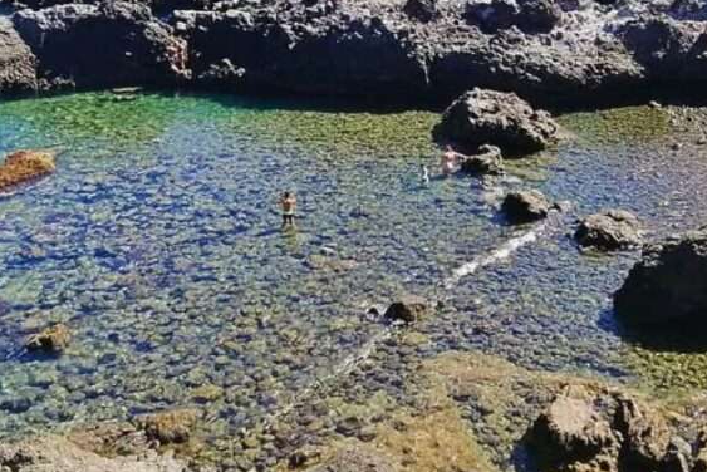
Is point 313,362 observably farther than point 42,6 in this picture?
No

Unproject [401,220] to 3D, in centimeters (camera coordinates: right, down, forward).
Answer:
(139, -46, 2844)

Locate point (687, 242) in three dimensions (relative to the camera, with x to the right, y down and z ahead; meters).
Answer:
(7.80, 0.18, 22.48)

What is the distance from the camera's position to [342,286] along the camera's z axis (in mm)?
25048

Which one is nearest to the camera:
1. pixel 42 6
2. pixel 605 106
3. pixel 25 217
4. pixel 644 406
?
pixel 644 406

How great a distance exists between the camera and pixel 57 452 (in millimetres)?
15782

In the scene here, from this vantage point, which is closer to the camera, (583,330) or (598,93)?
(583,330)

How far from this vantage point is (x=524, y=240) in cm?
2689

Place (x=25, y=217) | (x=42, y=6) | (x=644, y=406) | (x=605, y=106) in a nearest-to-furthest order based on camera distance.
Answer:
(x=644, y=406)
(x=25, y=217)
(x=605, y=106)
(x=42, y=6)

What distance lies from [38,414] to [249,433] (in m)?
4.47

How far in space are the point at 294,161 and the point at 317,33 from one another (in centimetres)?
983

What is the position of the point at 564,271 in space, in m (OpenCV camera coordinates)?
(5.45, 0.93, 25.16)

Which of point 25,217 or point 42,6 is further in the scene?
point 42,6

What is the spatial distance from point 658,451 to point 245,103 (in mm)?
26726

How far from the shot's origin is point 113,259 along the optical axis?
27012mm

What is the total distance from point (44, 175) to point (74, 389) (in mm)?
13329

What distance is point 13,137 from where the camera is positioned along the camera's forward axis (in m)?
37.3

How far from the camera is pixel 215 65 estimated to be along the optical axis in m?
43.1

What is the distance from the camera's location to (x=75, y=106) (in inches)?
1617

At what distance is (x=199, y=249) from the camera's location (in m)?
27.3

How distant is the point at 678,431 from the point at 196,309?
11556mm

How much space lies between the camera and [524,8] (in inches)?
1665

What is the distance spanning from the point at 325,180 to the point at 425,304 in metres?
9.12
